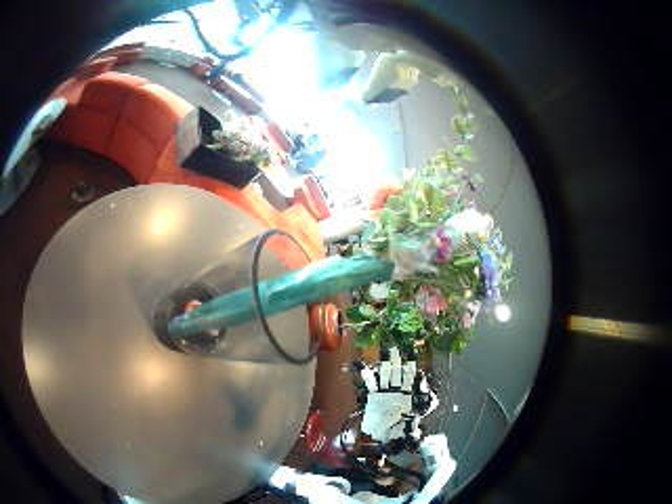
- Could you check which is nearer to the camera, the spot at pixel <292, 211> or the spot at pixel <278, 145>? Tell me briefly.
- The nearer one is the spot at pixel <292, 211>.
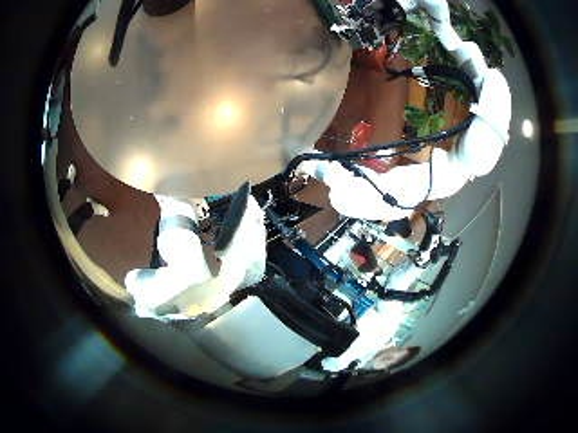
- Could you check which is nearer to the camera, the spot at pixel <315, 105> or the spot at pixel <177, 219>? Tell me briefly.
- The nearer one is the spot at pixel <177, 219>.
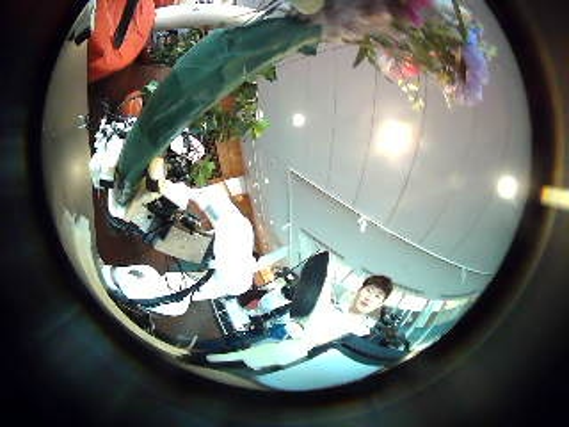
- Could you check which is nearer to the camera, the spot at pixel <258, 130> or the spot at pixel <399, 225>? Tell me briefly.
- The nearer one is the spot at pixel <399, 225>.
